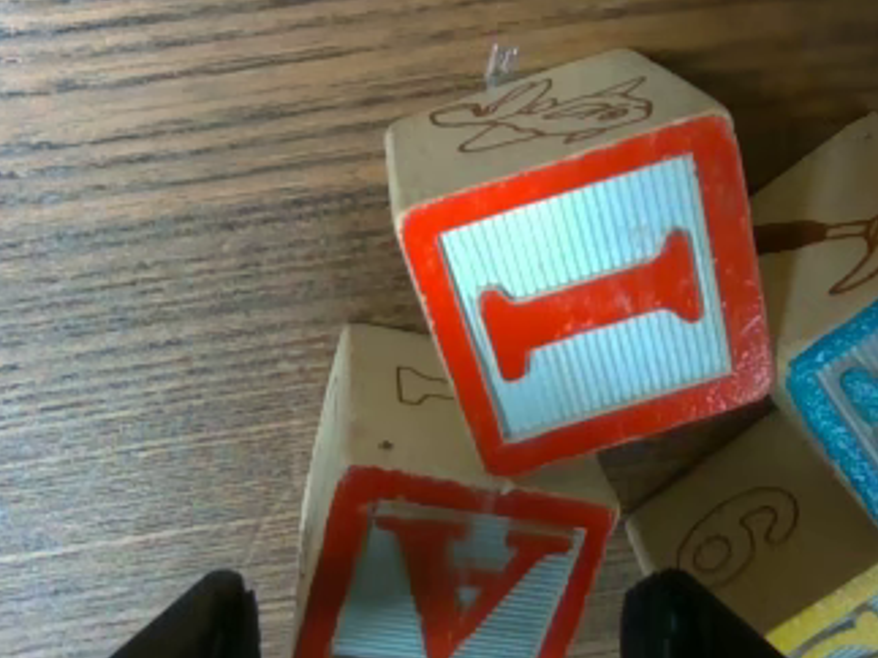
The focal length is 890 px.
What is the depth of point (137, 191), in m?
0.10
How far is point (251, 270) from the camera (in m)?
0.11
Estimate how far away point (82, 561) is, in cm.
12.4
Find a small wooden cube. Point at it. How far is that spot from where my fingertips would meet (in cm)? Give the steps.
Where the fingertips would meet: at (447, 616), depth ≈ 9.5 cm
Small wooden cube: at (566, 178), depth ≈ 7.4 cm
Forward = object depth - fingertip depth = 7.4 - 9.5 = -2.1 cm
Right of the fingertips ≈ 1.0 cm
Down from the fingertips ≈ -4.4 cm
Total distance = √(forward² + right² + down²) = √((-2.1)² + 1.0² + (-4.4)²) = 5.0 cm
